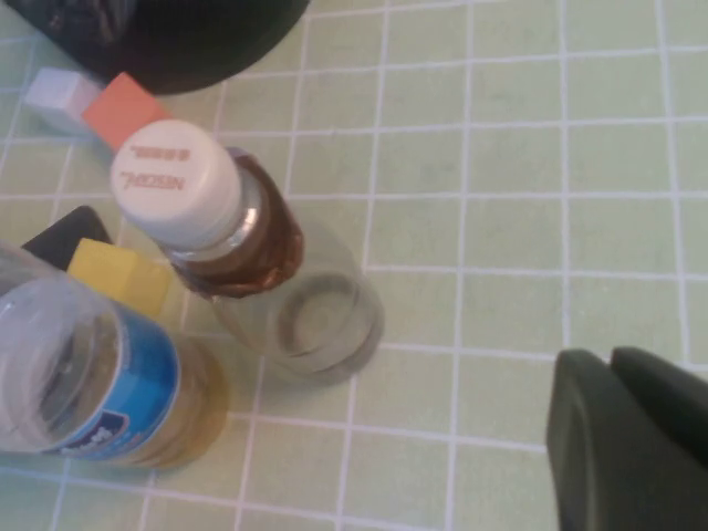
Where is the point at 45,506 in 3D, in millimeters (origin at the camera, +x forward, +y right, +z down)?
(361, -163, 121)

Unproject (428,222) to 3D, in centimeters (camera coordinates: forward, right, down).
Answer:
(36.0, 4.1, -3.1)

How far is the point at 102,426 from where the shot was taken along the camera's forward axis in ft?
0.818

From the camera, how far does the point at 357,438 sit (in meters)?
0.330

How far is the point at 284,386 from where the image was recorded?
1.144 ft

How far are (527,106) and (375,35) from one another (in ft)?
0.348

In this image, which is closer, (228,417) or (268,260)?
(268,260)

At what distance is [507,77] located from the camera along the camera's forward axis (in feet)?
1.239

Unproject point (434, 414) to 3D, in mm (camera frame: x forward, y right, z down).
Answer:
(325, 40, 65)

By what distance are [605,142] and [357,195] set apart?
13.3 centimetres

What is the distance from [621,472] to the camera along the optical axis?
7.3cm

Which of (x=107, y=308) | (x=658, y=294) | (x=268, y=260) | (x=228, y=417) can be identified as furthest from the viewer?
(x=228, y=417)

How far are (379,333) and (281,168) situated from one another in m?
0.121

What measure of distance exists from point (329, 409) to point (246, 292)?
0.138m

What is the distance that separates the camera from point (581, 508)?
0.102m

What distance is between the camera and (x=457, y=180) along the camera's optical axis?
1.193 ft

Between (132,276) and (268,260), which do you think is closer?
(268,260)

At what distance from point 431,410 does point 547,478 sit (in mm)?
59

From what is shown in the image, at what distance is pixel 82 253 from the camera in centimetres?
36.1

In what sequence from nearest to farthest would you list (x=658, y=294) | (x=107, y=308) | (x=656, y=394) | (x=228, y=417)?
(x=656, y=394), (x=107, y=308), (x=658, y=294), (x=228, y=417)

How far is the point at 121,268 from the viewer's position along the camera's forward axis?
35.8 cm
